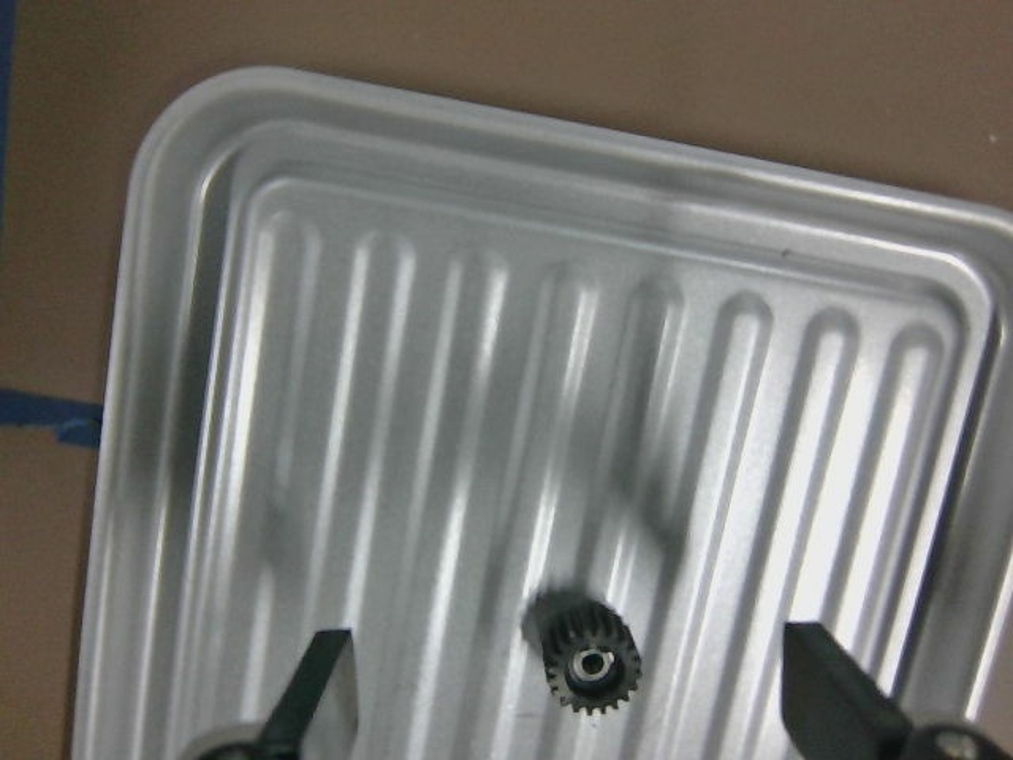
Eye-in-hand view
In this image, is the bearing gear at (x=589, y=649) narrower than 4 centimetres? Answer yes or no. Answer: Yes.
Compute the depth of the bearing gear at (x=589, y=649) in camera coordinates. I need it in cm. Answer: 16.5 centimetres.
